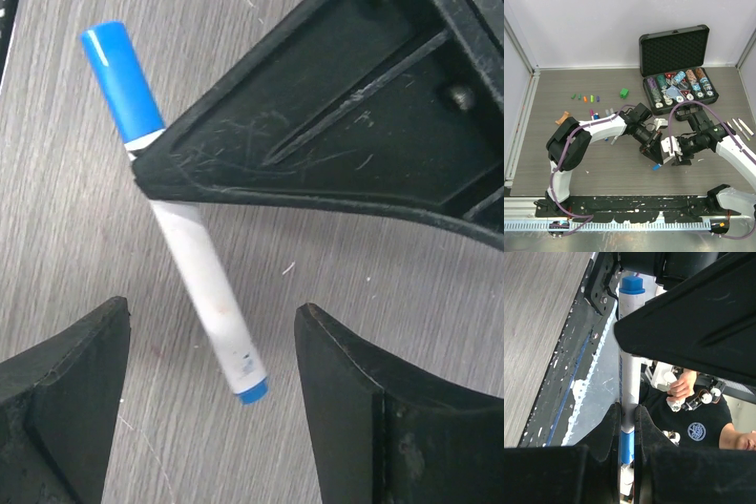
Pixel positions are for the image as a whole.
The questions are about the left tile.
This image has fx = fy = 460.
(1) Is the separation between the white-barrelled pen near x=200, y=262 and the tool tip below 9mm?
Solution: No.
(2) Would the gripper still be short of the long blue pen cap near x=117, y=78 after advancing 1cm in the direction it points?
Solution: Yes.
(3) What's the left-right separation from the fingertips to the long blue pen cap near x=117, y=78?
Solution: Left 2.4cm.
